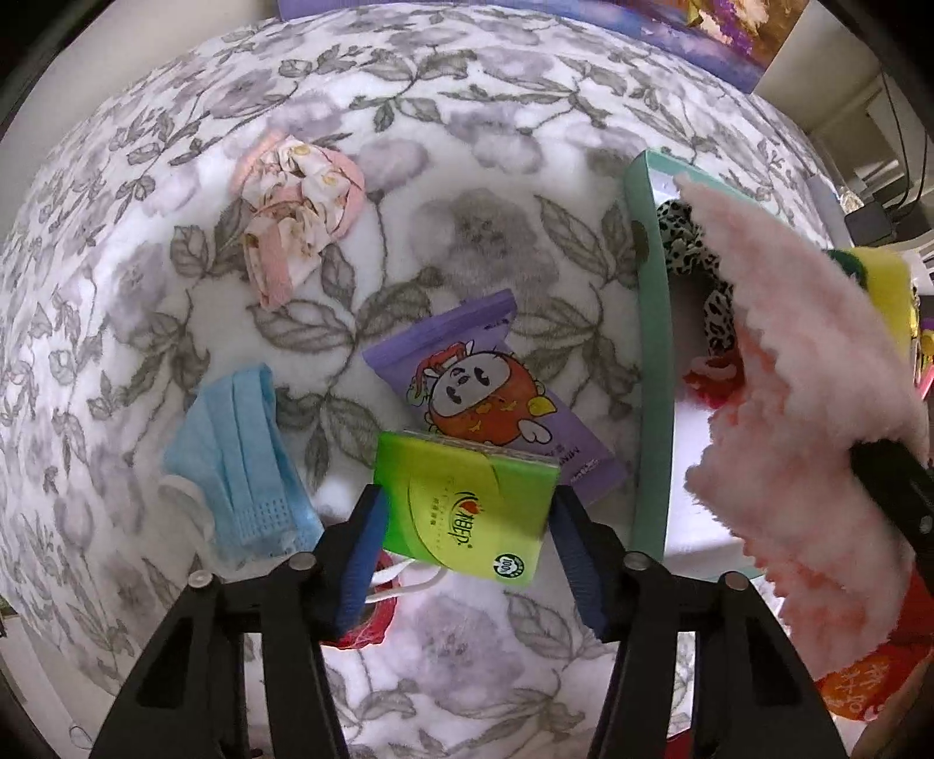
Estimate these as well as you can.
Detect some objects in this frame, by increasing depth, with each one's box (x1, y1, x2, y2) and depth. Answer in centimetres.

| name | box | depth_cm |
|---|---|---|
| blue face mask | [163, 365, 323, 564] | 11.1 |
| pink floral scrunchie | [234, 133, 364, 310] | 12.9 |
| purple snack package | [364, 290, 625, 504] | 13.7 |
| leopard print scrunchie | [657, 200, 736, 356] | 13.9 |
| green storage box | [622, 151, 757, 577] | 15.5 |

